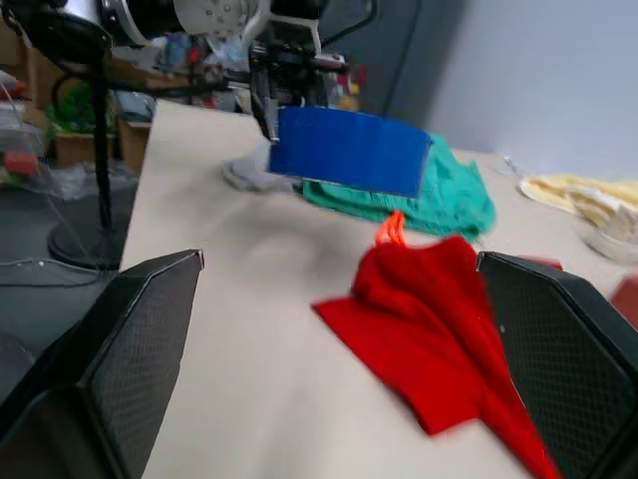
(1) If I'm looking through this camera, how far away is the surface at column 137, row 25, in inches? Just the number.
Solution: 13.8
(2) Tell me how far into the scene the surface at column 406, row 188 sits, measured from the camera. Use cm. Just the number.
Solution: 26.8
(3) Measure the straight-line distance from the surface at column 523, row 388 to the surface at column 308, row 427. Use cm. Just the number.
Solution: 15.1
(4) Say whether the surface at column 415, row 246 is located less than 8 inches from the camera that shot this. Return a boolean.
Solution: False
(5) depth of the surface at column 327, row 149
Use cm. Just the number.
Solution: 24.7
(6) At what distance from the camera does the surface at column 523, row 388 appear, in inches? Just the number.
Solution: 3.1
